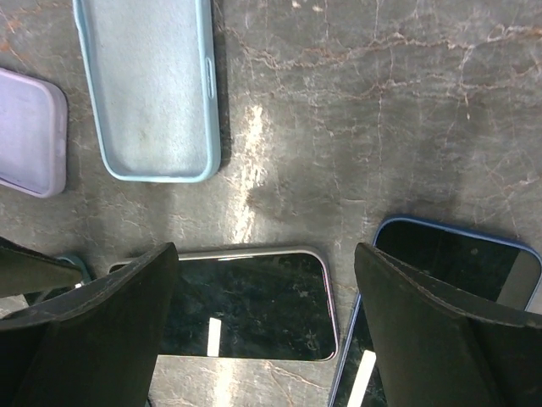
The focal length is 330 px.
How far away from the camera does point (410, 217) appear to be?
15.7cm

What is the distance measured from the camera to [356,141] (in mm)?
160

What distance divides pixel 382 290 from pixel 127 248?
0.174 m

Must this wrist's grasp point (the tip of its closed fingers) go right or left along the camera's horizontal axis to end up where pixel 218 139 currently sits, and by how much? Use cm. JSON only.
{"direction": "left", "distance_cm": 2.5}

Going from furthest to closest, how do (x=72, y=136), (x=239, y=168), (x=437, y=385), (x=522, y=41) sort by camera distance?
(x=72, y=136), (x=239, y=168), (x=522, y=41), (x=437, y=385)

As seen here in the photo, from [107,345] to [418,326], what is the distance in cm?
8.2

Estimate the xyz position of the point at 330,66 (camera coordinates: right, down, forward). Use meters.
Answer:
(0.029, -0.065, 0.155)

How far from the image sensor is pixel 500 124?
140mm

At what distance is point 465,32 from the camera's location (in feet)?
0.445

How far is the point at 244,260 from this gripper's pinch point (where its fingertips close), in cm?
4.4

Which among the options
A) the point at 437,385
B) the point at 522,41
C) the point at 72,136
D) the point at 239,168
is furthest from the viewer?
the point at 72,136

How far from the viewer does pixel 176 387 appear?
245mm

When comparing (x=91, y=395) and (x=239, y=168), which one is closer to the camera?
(x=91, y=395)

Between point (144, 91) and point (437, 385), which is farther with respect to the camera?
point (144, 91)

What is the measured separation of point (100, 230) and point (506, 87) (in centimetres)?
24.3

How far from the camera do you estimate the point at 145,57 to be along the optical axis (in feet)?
0.587

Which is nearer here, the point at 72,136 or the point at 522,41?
the point at 522,41

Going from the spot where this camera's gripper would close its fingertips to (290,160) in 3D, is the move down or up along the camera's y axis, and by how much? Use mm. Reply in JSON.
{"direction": "up", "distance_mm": 43}

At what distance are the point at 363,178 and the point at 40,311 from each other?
13.8 centimetres

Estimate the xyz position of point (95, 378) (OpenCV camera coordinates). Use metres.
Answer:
(-0.042, 0.042, 0.080)

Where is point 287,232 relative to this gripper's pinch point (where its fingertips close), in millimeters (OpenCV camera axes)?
(12, -5, 35)

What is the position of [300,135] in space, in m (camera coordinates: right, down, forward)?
(0.016, -0.035, 0.168)

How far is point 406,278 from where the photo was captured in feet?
0.325

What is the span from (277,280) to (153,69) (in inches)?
5.28

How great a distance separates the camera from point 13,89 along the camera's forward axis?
0.218m

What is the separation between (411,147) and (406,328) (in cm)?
8.9

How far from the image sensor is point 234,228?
19.4 centimetres
